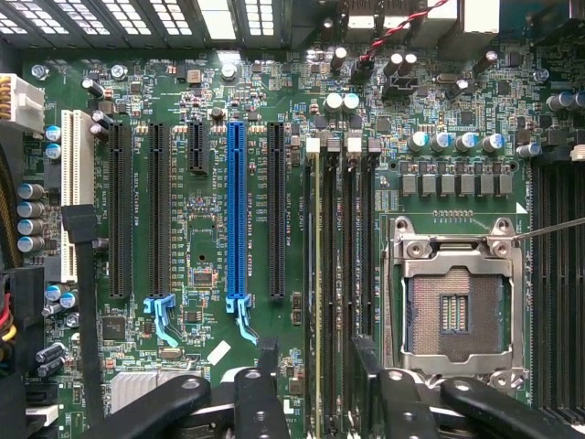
### Tell me if the point at 352,42 is nearer to the camera than 10 centimetres. Answer yes or no.
No

### How far off is the point at 290,287 from whoever took this picture (centimetres)? Number only.
19.4

### From the point at 571,167, how far is the point at 167,412 (centimetres)? Number only.
22.3

### I'm trying to figure out if the point at 167,412 or the point at 101,304 is closer to the camera. Which?
point at 167,412

### I want to know how far the point at 508,193 is from the camera. I need it in centimetres. Number only.
19.0

### What's the distance from my viewpoint to the point at 571,167 (centimetres)? Number only.
19.2

